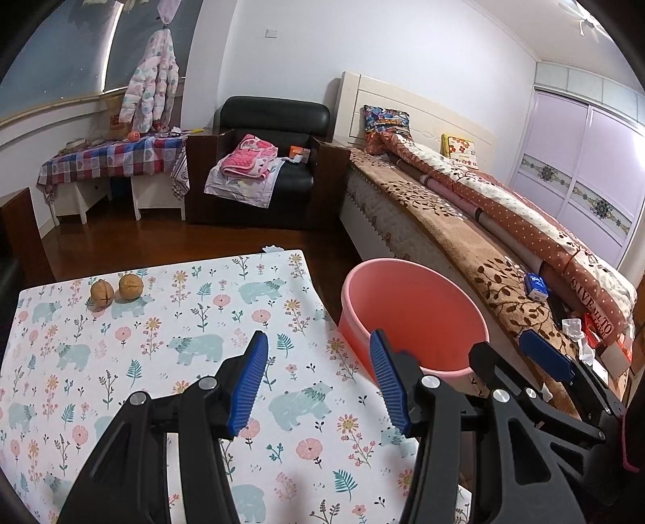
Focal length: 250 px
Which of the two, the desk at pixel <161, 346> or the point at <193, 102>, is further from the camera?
the point at <193, 102>
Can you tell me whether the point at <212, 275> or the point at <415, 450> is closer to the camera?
the point at <415, 450>
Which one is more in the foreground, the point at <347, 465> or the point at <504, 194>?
the point at <347, 465>
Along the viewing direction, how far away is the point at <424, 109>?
1612mm
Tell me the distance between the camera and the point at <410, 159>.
1190mm
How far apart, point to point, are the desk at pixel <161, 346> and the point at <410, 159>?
1364mm
